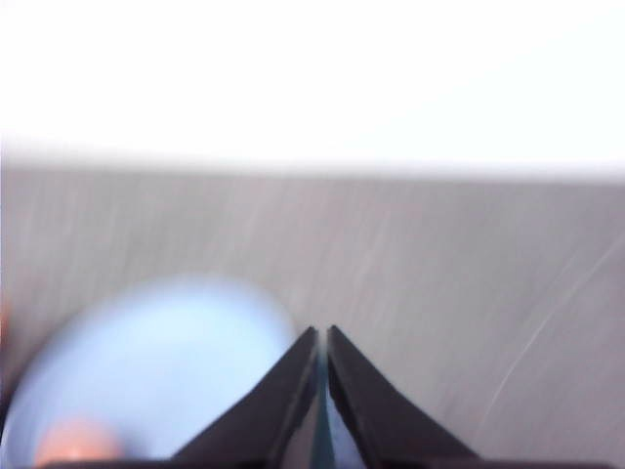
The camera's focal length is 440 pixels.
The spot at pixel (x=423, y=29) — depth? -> Roughly 0.575 m
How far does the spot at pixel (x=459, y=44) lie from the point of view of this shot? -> Roughly 0.579 m
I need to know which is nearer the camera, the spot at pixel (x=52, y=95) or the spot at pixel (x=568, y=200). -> The spot at pixel (x=568, y=200)
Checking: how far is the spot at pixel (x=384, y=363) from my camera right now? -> Roughly 0.364 m
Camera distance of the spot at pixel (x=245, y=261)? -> Roughly 0.493 m
